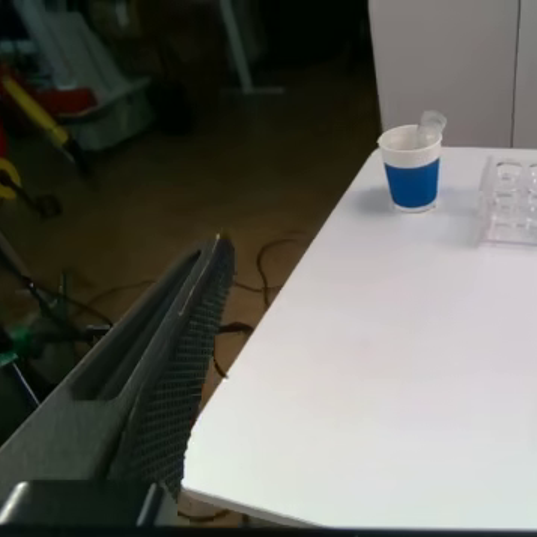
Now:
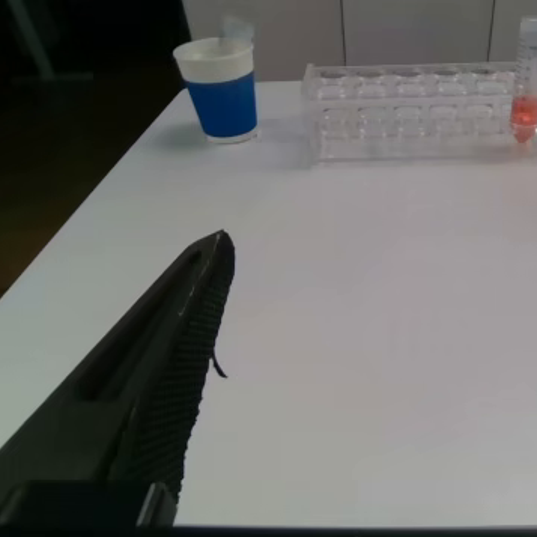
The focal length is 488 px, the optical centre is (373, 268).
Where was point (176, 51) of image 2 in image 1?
[380, 140]
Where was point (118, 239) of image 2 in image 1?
[326, 295]
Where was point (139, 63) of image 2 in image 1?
[321, 78]
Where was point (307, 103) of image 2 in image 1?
[483, 195]
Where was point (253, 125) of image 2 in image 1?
[433, 198]
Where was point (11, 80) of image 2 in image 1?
[220, 92]
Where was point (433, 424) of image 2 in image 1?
out of view
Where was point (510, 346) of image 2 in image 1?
out of view
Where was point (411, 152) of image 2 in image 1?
out of view
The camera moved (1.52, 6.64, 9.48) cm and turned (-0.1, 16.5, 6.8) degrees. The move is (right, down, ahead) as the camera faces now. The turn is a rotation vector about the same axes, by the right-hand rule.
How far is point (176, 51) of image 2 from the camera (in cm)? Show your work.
In image 1: (380, 140)
Lens distortion: small
Without the rotation = (380, 140) rotated by (0.1, -16.5, -6.8) degrees = (220, 142)
Parallax in y = 142 - 51 = 91 px
Pixels from centre = 142 - 268 = -126 px
Depth = (focal length · move down - pixels from centre · move ahead) / parallax = (488 · 6.64 - (-126) · 9.48) / 91 = (3240.32 - (-1194.48)) / 91 = 4434.8 / 91 = 48.7 cm
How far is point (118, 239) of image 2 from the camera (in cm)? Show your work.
In image 1: (326, 295)
Lens distortion: small
Without the rotation = (326, 295) rotated by (0.1, -16.5, -6.8) degrees = (180, 311)
Parallax in y = 311 - 239 = 72 px
Pixels from centre = 311 - 268 = 43 px
Depth = (focal length · move down - pixels from centre · move ahead) / parallax = (488 · 6.64 - 43 · 9.48) / 72 = (3240.32 - 407.64) / 72 = 2832.68 / 72 = 39.3 cm
